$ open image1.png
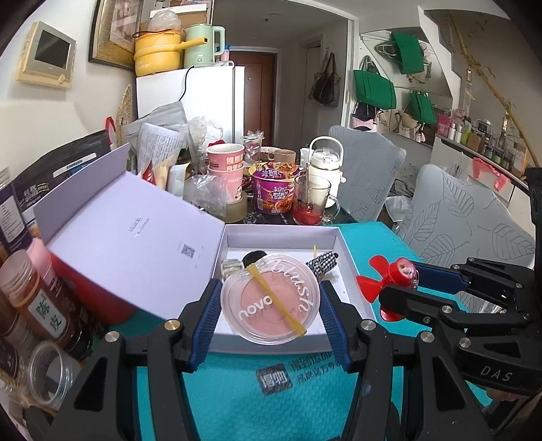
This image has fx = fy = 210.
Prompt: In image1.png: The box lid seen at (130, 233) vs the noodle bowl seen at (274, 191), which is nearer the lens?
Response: The box lid.

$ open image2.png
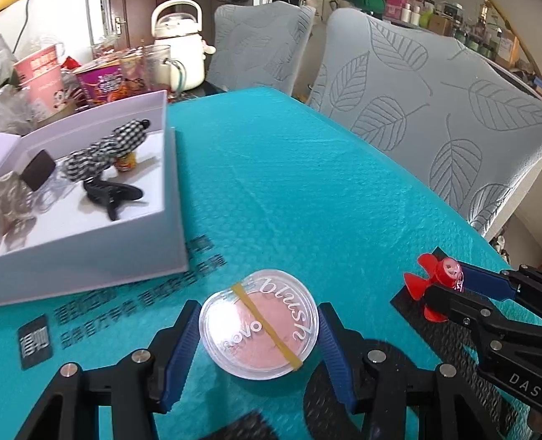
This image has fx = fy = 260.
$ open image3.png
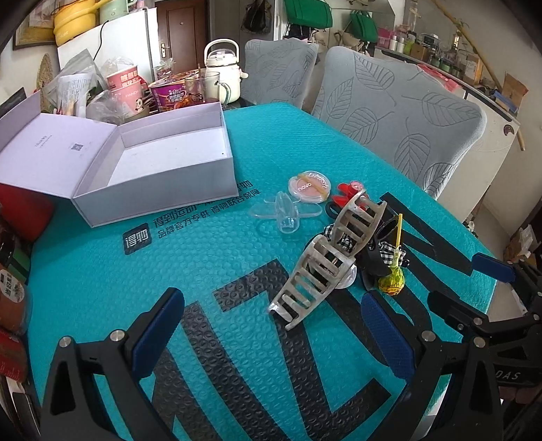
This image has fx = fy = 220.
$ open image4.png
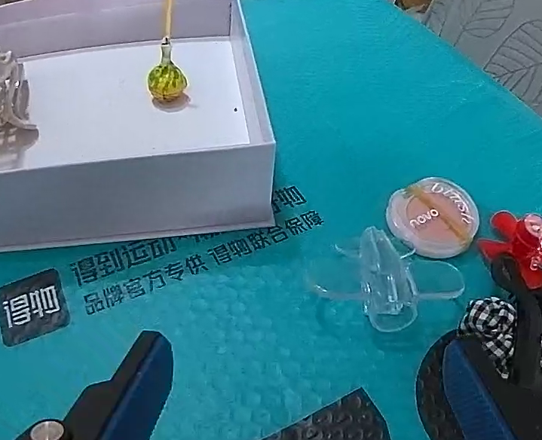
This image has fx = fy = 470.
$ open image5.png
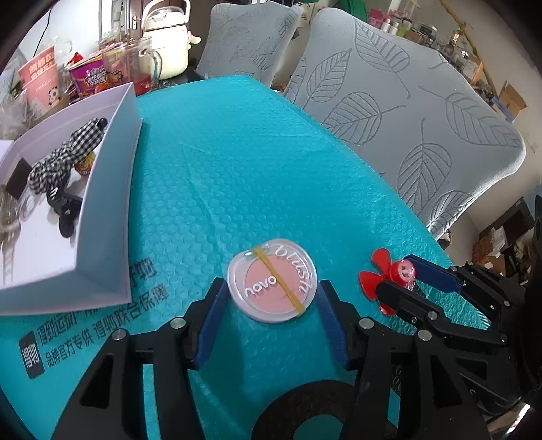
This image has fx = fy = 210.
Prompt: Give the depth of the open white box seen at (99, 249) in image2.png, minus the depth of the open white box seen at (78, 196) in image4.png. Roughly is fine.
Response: -0.09 m.

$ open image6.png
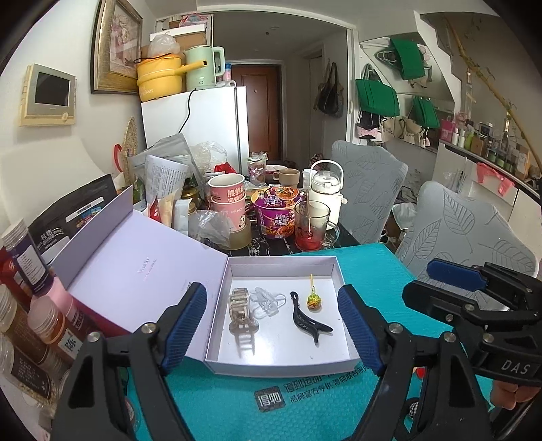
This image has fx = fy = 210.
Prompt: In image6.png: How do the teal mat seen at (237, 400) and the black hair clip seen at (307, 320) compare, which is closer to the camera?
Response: The teal mat.

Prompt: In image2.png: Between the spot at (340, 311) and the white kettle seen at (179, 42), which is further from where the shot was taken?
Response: The white kettle seen at (179, 42).

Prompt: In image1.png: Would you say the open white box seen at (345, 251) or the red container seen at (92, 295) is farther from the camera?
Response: The open white box.

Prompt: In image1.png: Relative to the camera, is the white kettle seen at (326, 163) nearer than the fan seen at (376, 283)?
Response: No.

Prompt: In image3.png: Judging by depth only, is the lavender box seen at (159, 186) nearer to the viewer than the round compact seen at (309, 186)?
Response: Yes.

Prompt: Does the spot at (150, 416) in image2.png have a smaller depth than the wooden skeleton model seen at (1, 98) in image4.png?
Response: Yes.

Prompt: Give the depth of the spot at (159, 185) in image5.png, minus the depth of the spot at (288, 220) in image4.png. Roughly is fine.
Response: -0.10 m.

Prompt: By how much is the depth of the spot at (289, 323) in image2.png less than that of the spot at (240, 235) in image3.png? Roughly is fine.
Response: 0.12 m.

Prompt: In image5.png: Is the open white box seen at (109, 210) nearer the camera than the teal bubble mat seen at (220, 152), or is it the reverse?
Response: The open white box.

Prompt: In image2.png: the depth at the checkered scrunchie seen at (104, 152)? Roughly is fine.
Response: 0.19 m.

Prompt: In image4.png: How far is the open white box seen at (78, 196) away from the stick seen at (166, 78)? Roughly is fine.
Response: 0.12 m.

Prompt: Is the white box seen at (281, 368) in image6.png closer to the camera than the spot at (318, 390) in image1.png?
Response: No.

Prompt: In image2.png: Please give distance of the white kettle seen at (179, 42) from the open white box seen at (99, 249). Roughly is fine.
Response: 0.41 m.

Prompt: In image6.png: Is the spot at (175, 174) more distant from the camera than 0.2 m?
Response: Yes.

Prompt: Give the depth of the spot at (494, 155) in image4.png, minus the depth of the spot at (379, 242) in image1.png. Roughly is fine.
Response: -0.14 m.

